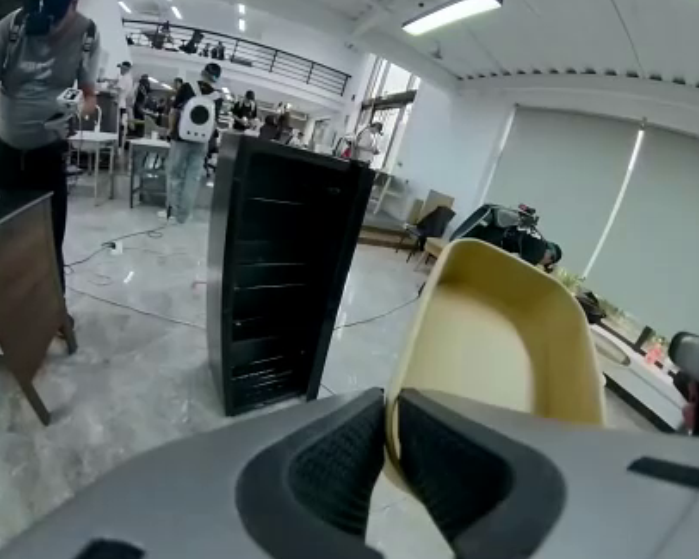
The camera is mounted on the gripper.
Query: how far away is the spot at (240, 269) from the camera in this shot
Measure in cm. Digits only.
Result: 80.3
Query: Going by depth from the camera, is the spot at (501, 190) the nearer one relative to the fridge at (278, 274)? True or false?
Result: false
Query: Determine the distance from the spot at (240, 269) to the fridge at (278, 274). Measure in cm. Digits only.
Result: 13.6
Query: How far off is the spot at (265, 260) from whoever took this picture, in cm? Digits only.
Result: 85.2
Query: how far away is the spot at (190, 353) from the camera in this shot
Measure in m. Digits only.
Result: 1.241
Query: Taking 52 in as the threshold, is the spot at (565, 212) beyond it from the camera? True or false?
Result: true
